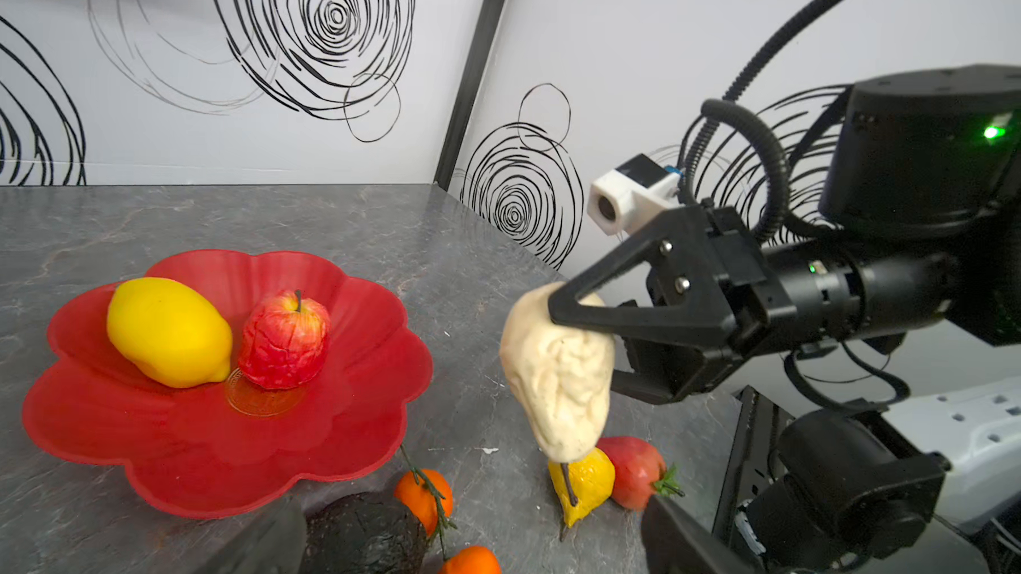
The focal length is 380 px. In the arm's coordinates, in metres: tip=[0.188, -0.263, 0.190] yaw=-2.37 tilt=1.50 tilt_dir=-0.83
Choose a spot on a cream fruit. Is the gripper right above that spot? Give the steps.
Cream fruit: pixel (558, 385)
Spot straight below the gripper: below the image
Error right in the image: about 0.057 m
Error up in the image: about 0.090 m
Image right, in the arm's axes = (cos(yaw), sin(yaw)) = (cos(-2.37), sin(-2.37)) = (-0.717, -0.697)
Image up, in the arm's axes = (-sin(yaw), cos(yaw)) = (0.697, -0.717)
Move = error right * image right + error up * image up = 0.057 * (-0.717, -0.697) + 0.090 * (0.697, -0.717) = (0.022, -0.104) m
Goal = tip + move = (0.188, -0.263) + (0.022, -0.104) = (0.210, -0.367) m
Distance to move = sqrt(0.022^2 + (-0.104)^2) = 0.106 m
Lined up (within 0.02 m)? 0.106 >= 0.02, so no
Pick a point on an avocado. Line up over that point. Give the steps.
Avocado: pixel (361, 553)
Spot straight below the gripper: below the image
Error right in the image: about -0.017 m
Error up in the image: about 0.053 m
Image right, in the arm's axes = (cos(yaw), sin(yaw)) = (cos(-2.37), sin(-2.37)) = (-0.717, -0.697)
Image up, in the arm's axes = (-sin(yaw), cos(yaw)) = (0.697, -0.717)
Move = error right * image right + error up * image up = -0.017 * (-0.717, -0.697) + 0.053 * (0.697, -0.717) = (0.049, -0.026) m
Goal = tip + move = (0.188, -0.263) + (0.049, -0.026) = (0.237, -0.289) m
Distance to move = sqrt(0.049^2 + (-0.026)^2) = 0.055 m
Lined up already (within 0.02 m)? 0.055 >= 0.02, so no
